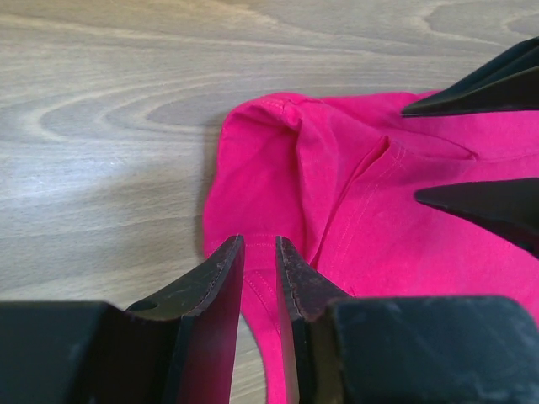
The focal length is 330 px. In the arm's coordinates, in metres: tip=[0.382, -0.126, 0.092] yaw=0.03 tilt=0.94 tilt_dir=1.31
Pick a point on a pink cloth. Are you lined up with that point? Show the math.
Pink cloth: pixel (324, 172)
Where the gripper would land if lowered straight down: (222, 231)
Error right in the image ≈ 0.059 m
Error up in the image ≈ 0.037 m
Image right, in the arm's axes = (cos(yaw), sin(yaw)) = (cos(0.03), sin(0.03)) = (1.000, 0.030)
Image up, in the arm's axes = (-sin(yaw), cos(yaw)) = (-0.030, 1.000)
Move = error right × image right + error up × image up = 0.059 × (1.000, 0.030) + 0.037 × (-0.030, 1.000) = (0.058, 0.039) m
Goal = tip + move = (0.382, -0.126) + (0.058, 0.039) = (0.440, -0.087) m
Length of the move = √(0.058² + 0.039²) = 0.070 m
Lined up (within 0.02 m)? 0.070 ≥ 0.02, so no
